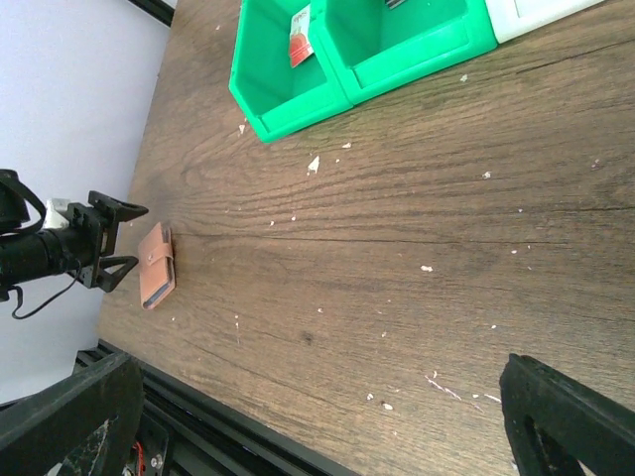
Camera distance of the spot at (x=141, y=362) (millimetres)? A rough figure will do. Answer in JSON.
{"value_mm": 554}
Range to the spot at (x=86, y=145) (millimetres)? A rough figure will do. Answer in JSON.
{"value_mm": 744}
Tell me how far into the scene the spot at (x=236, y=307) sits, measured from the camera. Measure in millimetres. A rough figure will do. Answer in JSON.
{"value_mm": 429}
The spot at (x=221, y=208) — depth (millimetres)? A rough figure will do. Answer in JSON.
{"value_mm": 497}
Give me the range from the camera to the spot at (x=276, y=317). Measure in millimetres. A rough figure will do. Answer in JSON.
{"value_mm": 383}
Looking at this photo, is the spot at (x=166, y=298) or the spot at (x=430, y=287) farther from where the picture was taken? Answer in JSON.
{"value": "spot at (x=166, y=298)"}
